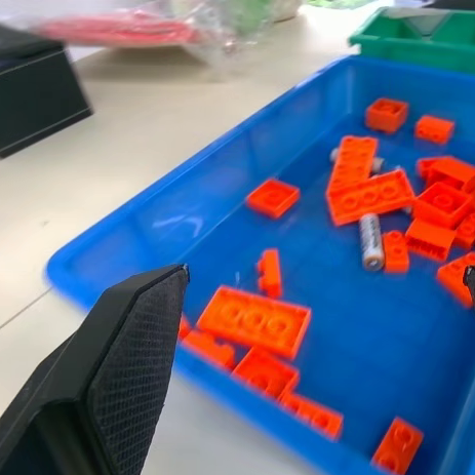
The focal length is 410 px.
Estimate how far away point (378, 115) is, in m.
0.377
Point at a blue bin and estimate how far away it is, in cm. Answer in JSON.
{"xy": [391, 348], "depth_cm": 22.4}
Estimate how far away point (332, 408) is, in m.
0.202
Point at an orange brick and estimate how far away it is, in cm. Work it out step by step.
Position in the image: (325, 420)
Endpoints: (285, 394), (340, 429)
Size in pixels = sqrt((340 - 285)**2 + (429 - 394)**2) = 65 px
Actual size ~ 3.0 cm
Distance from the camera = focal length * actual size / size in pixels = 410 * 3.0 / 65 = 18.9 cm
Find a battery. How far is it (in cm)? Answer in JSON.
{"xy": [368, 223], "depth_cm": 27.9}
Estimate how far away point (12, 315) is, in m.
0.266
